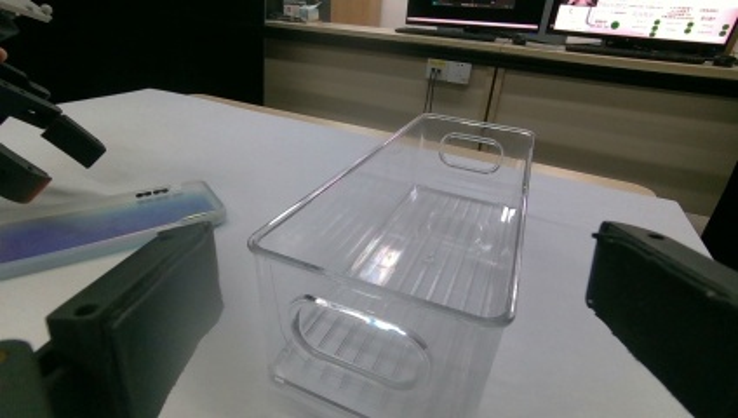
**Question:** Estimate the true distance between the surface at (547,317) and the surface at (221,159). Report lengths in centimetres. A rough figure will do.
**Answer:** A straight line from the surface at (547,317) to the surface at (221,159) would be 35cm long.

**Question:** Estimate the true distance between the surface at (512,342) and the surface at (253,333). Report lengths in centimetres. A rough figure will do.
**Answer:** A straight line from the surface at (512,342) to the surface at (253,333) would be 14cm long.

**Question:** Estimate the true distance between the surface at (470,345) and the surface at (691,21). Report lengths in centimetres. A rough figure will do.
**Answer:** A straight line from the surface at (470,345) to the surface at (691,21) would be 179cm long.

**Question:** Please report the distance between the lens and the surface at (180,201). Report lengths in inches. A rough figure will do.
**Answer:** The surface at (180,201) lies at roughly 13in from the camera.

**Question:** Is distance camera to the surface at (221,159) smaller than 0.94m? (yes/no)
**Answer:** yes

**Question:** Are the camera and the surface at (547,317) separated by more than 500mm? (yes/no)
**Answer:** no

